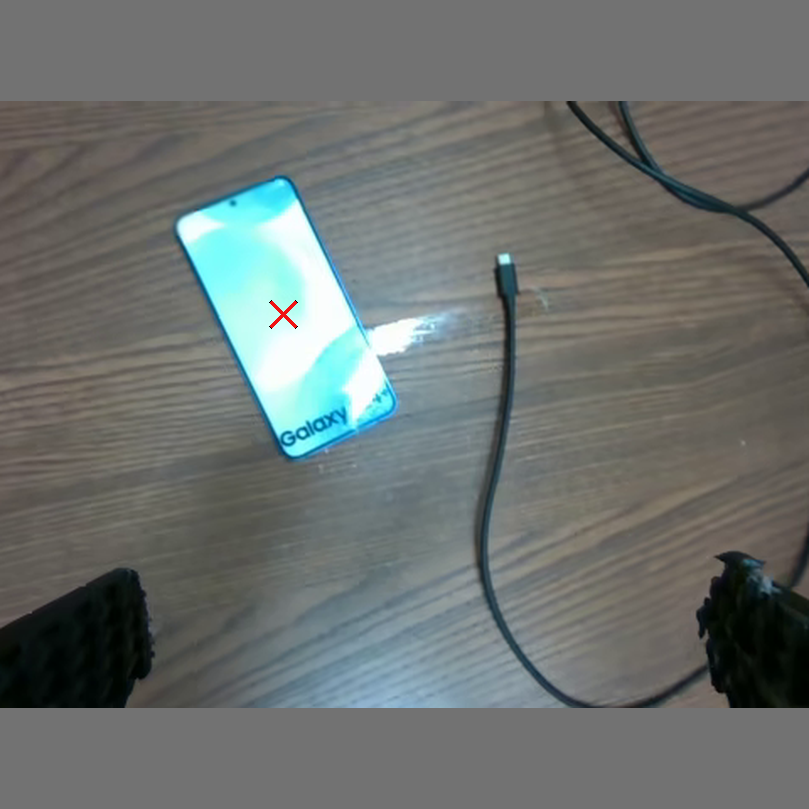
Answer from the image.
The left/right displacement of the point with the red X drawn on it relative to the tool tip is seventy-five millimetres left.
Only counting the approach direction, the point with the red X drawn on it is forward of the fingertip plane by two hundred forty-three millimetres.
